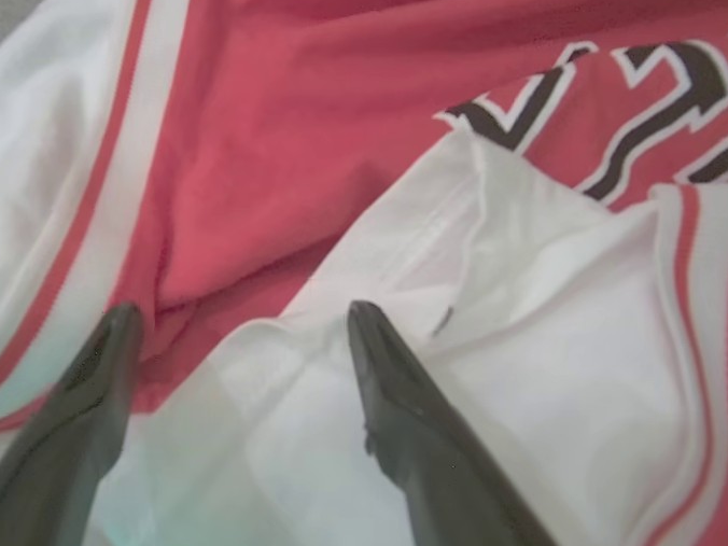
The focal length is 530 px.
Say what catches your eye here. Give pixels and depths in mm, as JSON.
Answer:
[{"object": "white sleeve", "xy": [305, 424], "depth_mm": 98}]

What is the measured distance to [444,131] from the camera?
11.2 cm

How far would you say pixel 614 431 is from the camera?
3.86 inches

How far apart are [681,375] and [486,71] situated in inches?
3.31

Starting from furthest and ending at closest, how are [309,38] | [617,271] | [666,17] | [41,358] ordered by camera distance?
[666,17] > [309,38] > [617,271] > [41,358]

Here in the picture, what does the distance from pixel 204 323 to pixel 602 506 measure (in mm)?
78

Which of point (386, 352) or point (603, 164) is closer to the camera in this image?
point (386, 352)

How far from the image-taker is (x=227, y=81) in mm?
134

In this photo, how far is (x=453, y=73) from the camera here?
0.471 ft

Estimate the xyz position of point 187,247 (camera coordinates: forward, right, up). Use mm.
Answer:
(109, -38, 6)

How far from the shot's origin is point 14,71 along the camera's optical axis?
119 millimetres

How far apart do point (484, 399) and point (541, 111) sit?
2.41 inches

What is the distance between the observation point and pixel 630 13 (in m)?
0.154

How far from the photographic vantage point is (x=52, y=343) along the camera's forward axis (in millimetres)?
90

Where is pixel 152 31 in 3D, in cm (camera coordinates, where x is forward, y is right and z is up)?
(12.7, -5.4, 6.3)

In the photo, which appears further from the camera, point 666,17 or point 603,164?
point 666,17

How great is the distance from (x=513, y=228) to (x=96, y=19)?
0.113 meters

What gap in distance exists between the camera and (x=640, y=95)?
0.414ft
